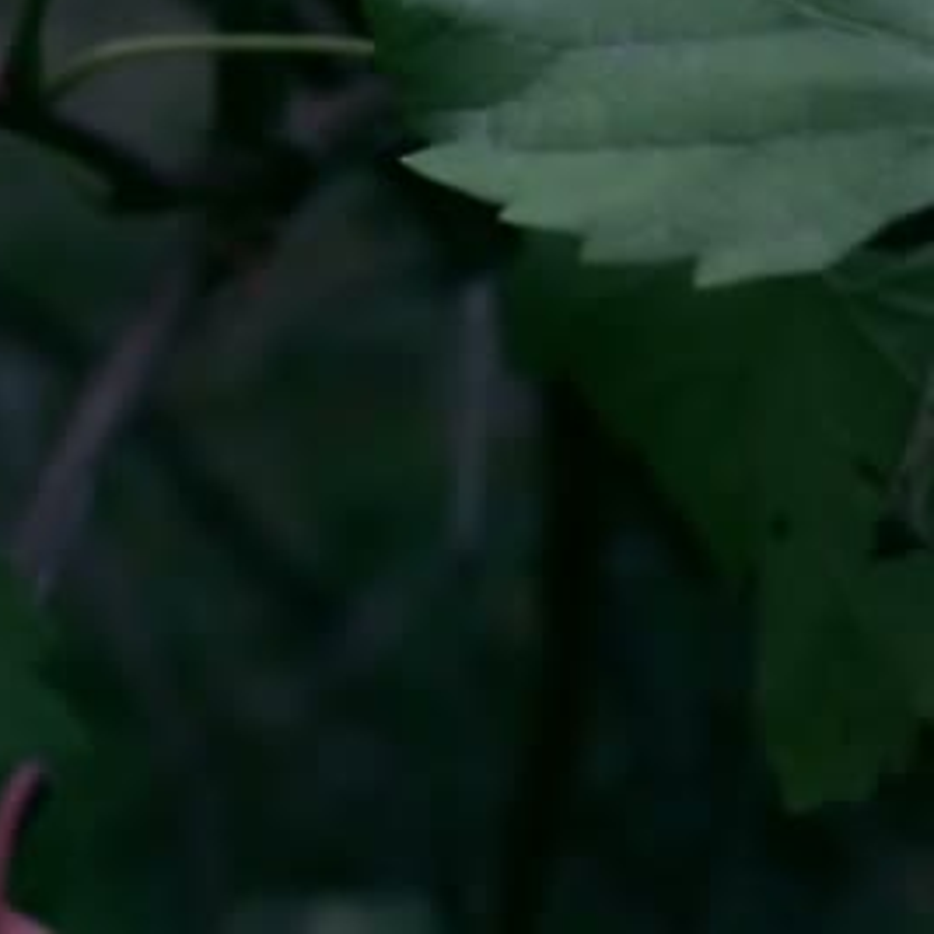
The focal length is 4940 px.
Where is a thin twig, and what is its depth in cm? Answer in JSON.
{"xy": [103, 418], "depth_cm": 70.4}
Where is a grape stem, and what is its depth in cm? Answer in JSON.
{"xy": [197, 47], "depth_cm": 63.8}
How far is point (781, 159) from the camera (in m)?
0.553
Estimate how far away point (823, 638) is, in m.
0.622
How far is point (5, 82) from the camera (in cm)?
62.5
